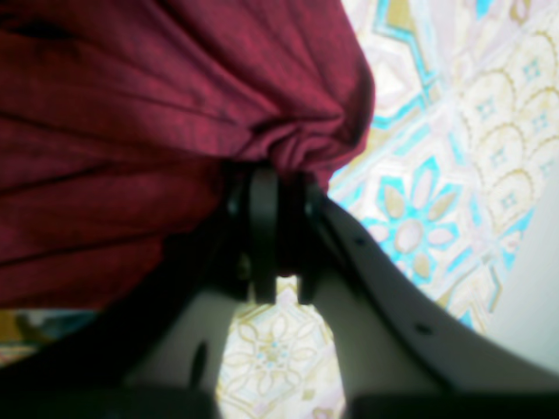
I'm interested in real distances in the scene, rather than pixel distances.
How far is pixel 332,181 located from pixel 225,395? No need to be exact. 0.11 m
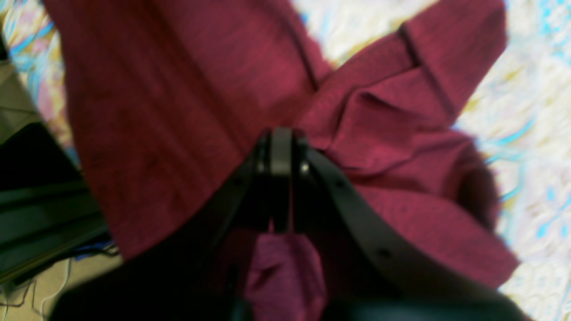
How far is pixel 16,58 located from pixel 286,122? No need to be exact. 0.18 m
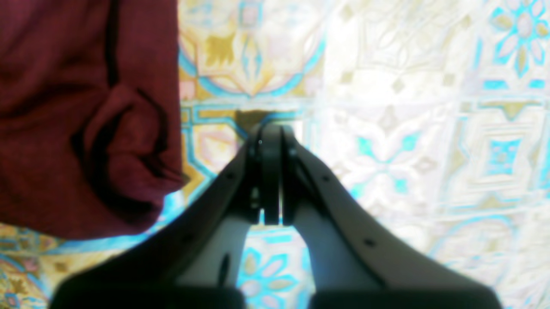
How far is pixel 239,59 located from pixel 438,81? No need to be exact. 0.12 m
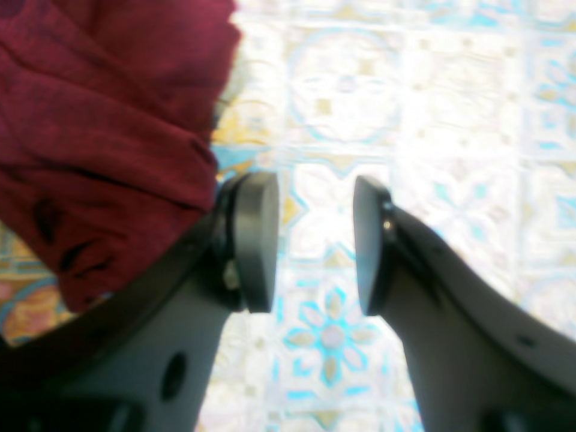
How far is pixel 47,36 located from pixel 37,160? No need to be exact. 0.08 m
